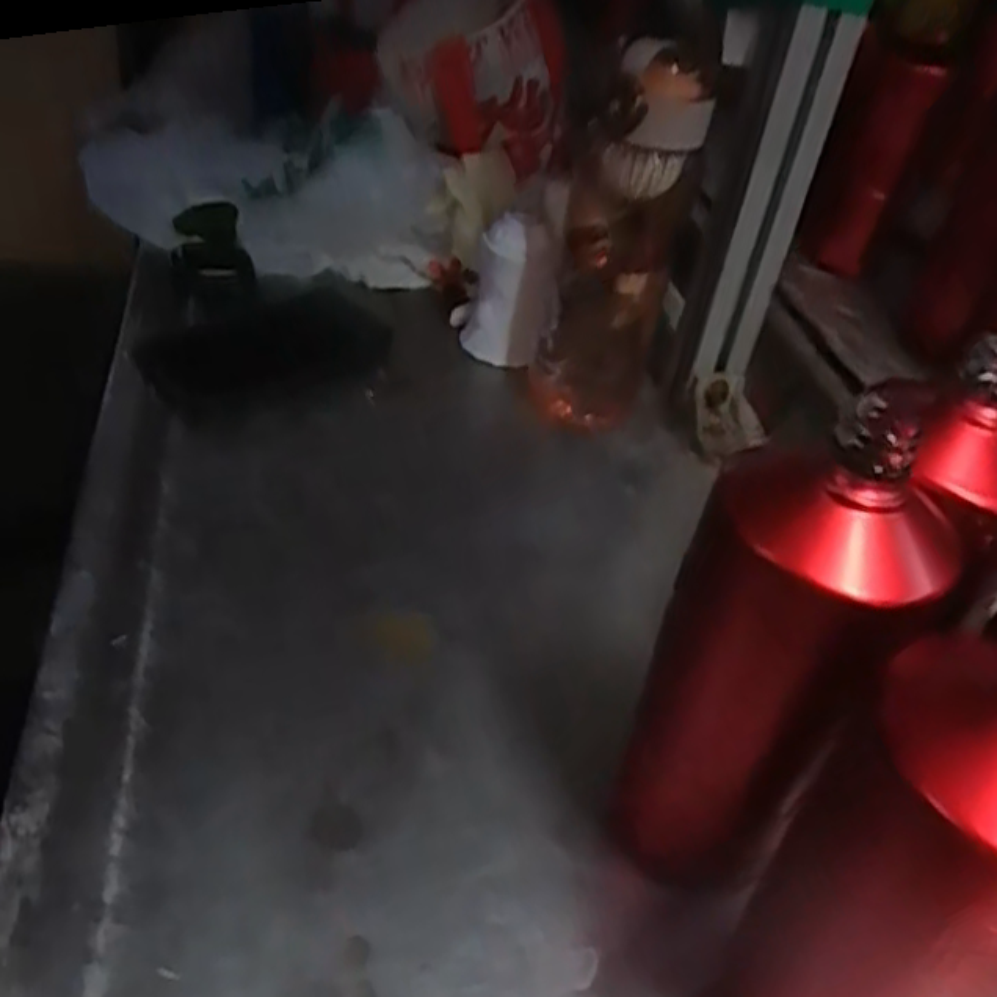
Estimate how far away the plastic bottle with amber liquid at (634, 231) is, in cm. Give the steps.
Edges: (677, 39), (564, 423)
True span ≈ 27.5 cm
Apparent span = sqrt((677 - 564)^2 + (423 - 39)^2) = 400 px
Focal length ≈ 960 px
Depth = focal length * true span / apparent span = 960 * 27.5 / 400 = 66.0 cm
